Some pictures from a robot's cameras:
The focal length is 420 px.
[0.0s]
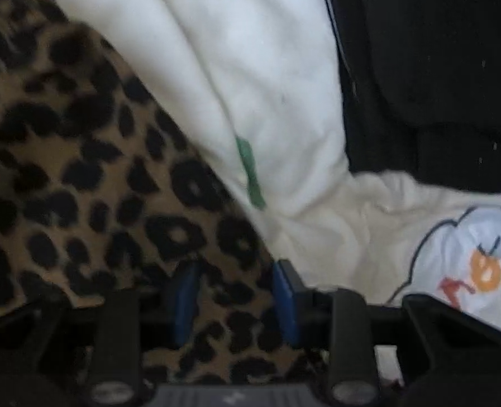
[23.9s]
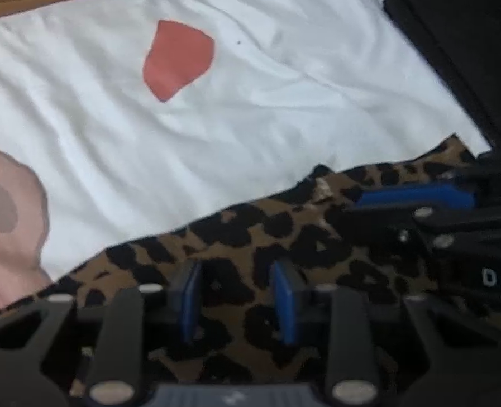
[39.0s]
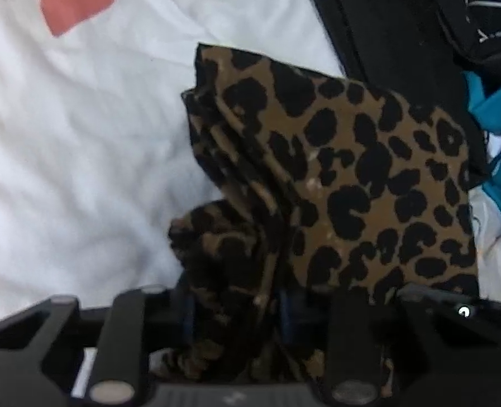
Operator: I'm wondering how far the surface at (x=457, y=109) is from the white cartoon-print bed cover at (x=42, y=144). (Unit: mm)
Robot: 427
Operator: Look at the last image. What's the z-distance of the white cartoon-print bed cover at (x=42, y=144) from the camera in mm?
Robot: 187
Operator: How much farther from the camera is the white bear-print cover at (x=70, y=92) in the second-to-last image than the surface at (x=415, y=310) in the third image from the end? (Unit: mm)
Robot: 153
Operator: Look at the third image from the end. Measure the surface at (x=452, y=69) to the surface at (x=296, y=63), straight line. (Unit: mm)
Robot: 105
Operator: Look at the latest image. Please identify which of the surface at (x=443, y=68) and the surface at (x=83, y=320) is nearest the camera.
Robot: surface at (x=83, y=320)
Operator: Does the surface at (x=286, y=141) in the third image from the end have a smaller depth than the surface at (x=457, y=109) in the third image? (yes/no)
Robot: yes
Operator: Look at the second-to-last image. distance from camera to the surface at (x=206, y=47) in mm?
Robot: 285
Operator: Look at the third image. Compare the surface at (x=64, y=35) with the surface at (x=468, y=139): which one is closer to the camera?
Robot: surface at (x=64, y=35)
